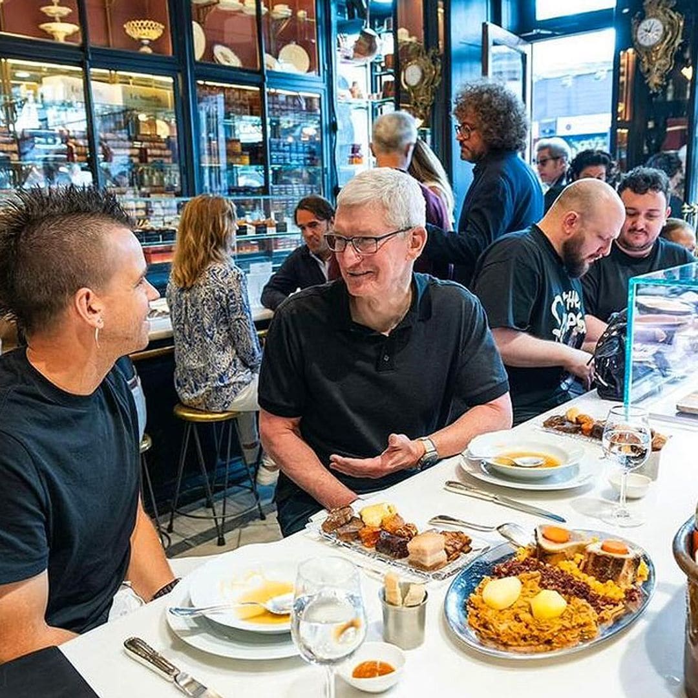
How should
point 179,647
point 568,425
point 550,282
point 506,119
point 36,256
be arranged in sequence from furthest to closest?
point 506,119
point 550,282
point 568,425
point 36,256
point 179,647

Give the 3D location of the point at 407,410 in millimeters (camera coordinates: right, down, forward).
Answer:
(151, 158, 1865)

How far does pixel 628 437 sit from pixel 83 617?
1.08 m

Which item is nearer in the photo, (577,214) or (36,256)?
(36,256)

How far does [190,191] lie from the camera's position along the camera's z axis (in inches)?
216

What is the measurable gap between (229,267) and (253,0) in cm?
349

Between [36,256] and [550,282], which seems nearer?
[36,256]

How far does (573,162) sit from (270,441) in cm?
351

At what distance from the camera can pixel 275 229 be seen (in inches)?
234

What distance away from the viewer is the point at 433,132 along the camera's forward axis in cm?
541

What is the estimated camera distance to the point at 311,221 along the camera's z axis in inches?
163

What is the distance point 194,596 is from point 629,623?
0.62 m

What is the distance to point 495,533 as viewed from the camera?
1.29m

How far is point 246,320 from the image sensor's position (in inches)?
129

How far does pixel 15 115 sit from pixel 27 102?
0.39ft

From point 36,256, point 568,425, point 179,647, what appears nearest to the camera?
point 179,647

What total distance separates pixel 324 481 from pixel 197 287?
164 centimetres

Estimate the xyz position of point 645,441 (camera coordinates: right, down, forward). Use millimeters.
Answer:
(561, 174, 1361)

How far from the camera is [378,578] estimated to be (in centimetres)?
117

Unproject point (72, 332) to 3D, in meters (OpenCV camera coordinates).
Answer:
(-0.49, -0.03, 1.29)

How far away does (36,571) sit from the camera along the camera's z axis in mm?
1142

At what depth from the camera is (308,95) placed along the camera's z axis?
625 centimetres

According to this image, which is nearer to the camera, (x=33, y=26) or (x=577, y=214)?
(x=577, y=214)
